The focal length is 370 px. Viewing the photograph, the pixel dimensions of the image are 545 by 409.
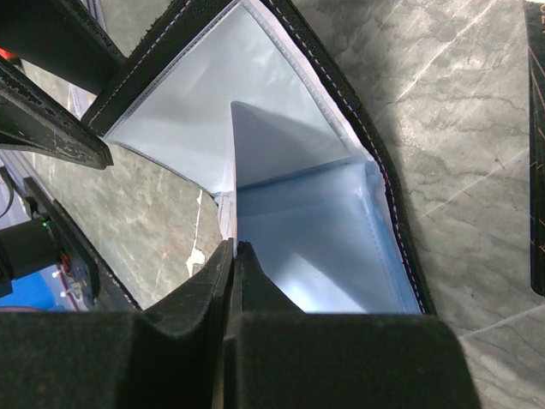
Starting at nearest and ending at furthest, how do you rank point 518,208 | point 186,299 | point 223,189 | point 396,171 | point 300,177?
1. point 186,299
2. point 518,208
3. point 396,171
4. point 300,177
5. point 223,189

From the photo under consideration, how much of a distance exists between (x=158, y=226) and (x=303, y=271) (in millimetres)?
146

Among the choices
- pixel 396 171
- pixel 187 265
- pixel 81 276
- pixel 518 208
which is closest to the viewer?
pixel 518 208

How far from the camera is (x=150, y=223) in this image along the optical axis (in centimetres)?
27.1

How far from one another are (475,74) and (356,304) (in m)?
0.087

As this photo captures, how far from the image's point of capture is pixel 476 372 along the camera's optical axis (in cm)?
13.0

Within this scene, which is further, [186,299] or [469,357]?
[469,357]

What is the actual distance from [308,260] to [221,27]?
0.091m

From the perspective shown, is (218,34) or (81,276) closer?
(218,34)

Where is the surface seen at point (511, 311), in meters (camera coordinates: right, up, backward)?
(0.072, -0.032, -0.116)

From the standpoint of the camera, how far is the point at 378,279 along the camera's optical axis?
137mm

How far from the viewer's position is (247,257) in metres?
0.120

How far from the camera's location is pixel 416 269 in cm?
12.9

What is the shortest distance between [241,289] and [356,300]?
6.6 cm

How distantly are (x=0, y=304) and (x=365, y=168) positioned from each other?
65.8cm

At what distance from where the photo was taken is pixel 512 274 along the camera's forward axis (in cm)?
11.2

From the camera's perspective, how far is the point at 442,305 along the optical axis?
131 mm

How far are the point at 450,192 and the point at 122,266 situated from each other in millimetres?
306

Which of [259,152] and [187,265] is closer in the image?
[259,152]

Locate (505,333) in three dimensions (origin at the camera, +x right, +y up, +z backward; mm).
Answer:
(72, -40, -119)

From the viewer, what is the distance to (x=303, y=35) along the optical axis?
109 millimetres

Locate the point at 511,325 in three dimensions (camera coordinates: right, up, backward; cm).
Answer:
(7.3, -3.7, -11.7)

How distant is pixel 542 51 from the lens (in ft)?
0.291
